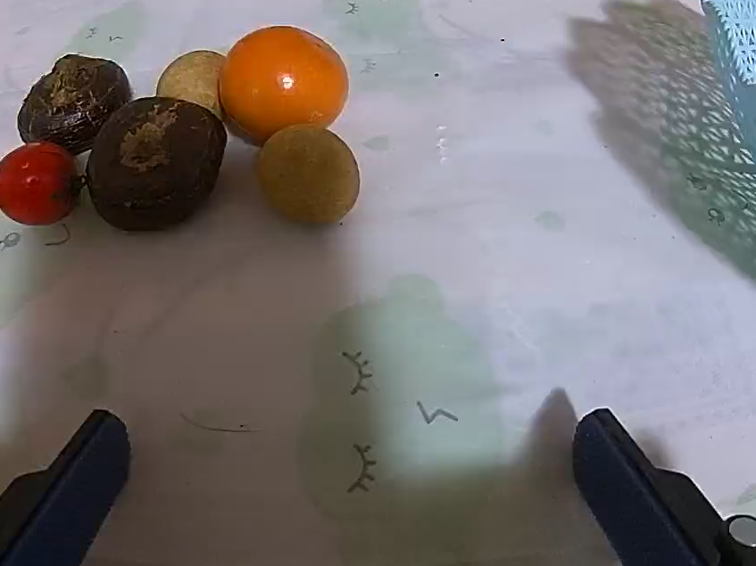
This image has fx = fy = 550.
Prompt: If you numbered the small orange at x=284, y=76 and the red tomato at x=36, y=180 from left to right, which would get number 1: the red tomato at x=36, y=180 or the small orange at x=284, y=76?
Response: The red tomato.

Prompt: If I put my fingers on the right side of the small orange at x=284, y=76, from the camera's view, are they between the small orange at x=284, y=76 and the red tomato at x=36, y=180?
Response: No.

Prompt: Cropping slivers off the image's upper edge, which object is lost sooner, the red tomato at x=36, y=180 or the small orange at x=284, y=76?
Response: The small orange.

